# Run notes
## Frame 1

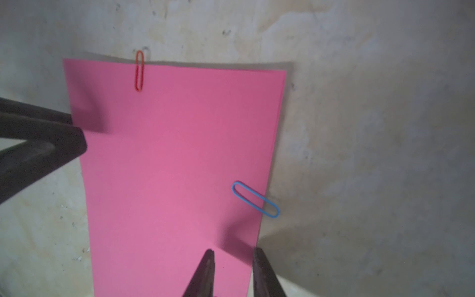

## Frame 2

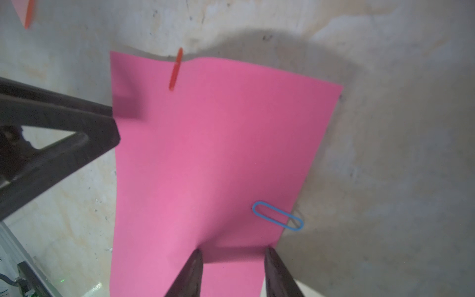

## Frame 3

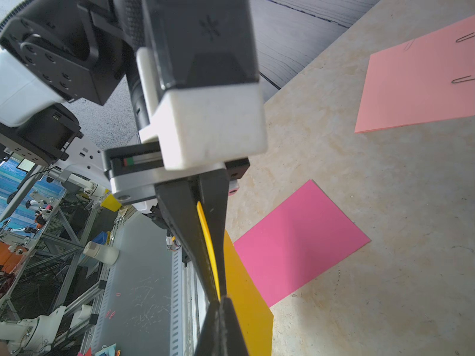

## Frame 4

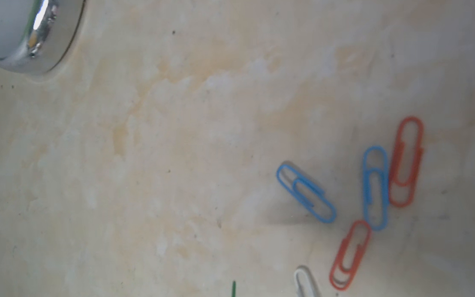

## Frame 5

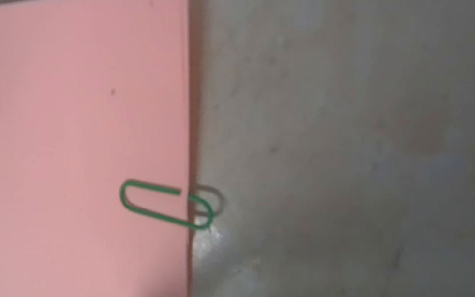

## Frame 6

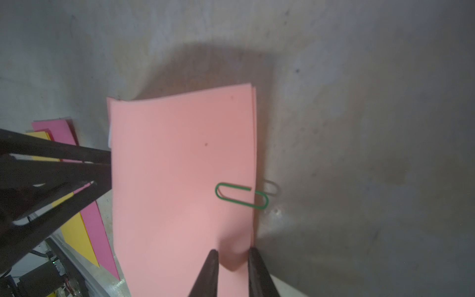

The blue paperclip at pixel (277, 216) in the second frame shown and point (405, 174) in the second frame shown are 0.053 m apart.
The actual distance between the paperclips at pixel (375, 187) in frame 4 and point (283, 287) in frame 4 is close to 0.056 m.
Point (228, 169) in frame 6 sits 0.081 m from the camera.
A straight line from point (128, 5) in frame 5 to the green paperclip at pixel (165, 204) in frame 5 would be 0.044 m long.
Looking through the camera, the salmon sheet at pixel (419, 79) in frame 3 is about 0.386 m away.
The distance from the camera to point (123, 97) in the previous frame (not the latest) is 0.075 m.
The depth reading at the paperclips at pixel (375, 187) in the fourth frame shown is 0.103 m.
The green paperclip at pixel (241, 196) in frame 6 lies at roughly 0.081 m from the camera.
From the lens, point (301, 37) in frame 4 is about 0.113 m away.
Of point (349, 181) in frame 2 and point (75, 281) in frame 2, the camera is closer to point (349, 181) in frame 2.
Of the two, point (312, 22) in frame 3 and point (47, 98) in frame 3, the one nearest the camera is point (47, 98) in frame 3.
